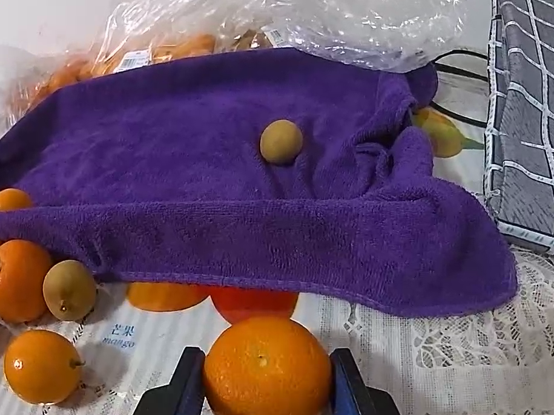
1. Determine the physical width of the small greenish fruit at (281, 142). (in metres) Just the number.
0.027
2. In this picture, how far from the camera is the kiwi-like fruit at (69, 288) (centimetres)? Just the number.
15.0
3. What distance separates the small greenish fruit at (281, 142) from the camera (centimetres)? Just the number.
19.7
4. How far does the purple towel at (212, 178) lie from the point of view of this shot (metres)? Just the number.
0.211
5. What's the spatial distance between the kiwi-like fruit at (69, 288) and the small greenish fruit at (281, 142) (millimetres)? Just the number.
132
